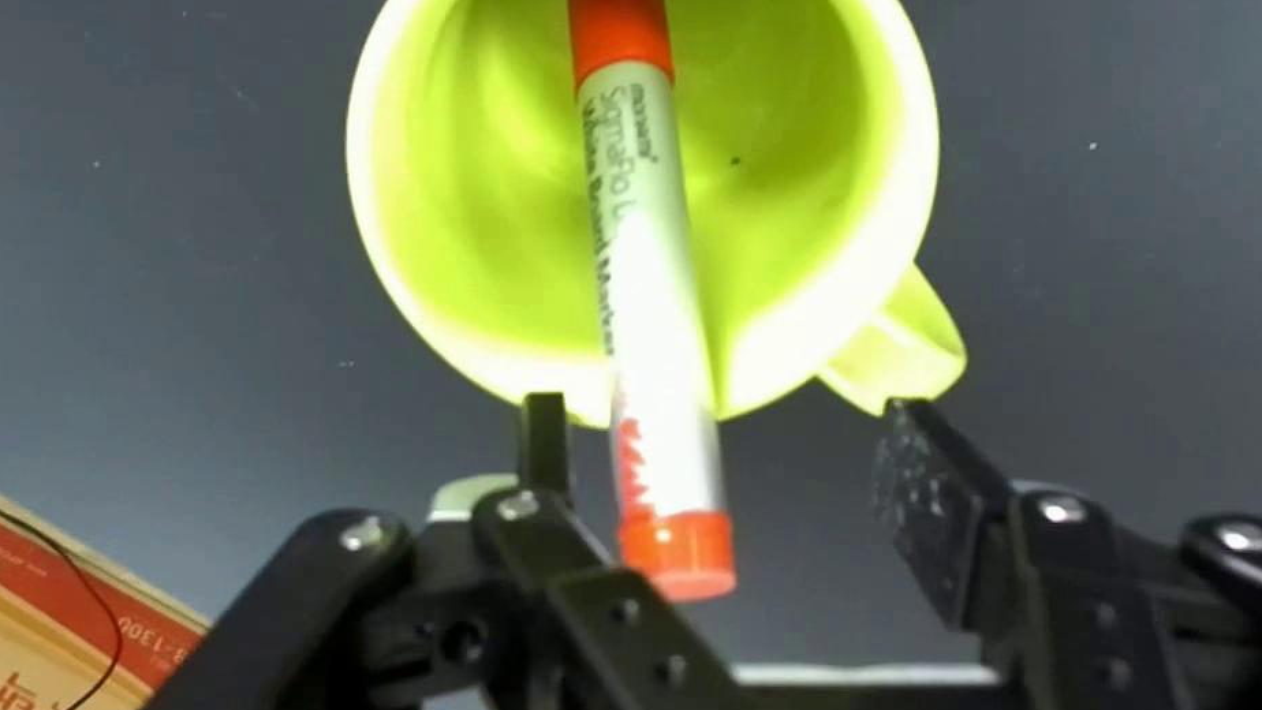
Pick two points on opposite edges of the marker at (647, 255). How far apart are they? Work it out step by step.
Real size ≈ 1.5 cm
Edge pixels: (595, 261), (690, 251)
Size in the image = √((690 - 595)² + (261 - 251)²) = 96 px
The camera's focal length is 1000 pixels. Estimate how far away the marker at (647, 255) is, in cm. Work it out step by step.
Distance = focal length × real size / size in the image = 1000 × 1.5 / 96 = 15.6 cm
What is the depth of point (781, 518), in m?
0.292
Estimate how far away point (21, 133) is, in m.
0.256
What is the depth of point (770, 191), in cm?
21.0
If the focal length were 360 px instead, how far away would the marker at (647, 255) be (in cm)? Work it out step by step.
Distance = focal length × real size / size in the image = 360 × 1.5 / 96 = 5.6 cm
